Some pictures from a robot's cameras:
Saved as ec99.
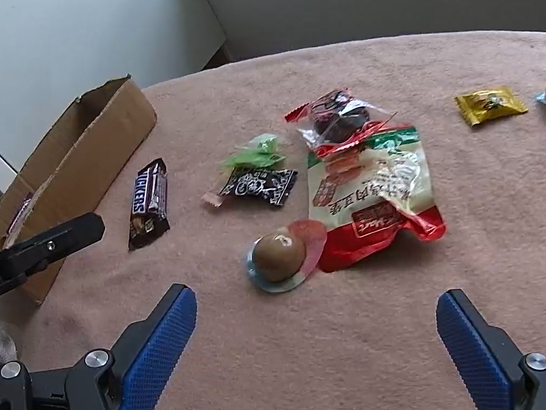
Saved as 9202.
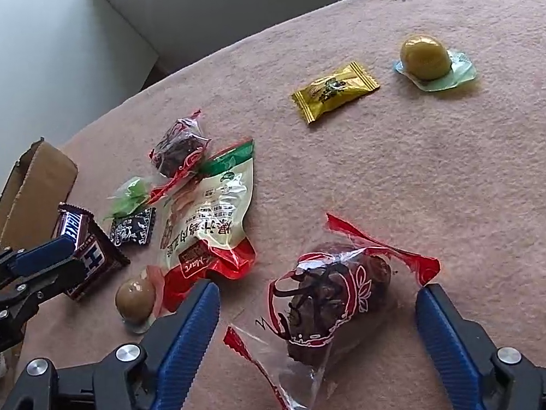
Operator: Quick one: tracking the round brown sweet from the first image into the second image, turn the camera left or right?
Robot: left
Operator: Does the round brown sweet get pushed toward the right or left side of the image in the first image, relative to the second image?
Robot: right
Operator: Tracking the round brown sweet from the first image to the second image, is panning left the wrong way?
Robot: no
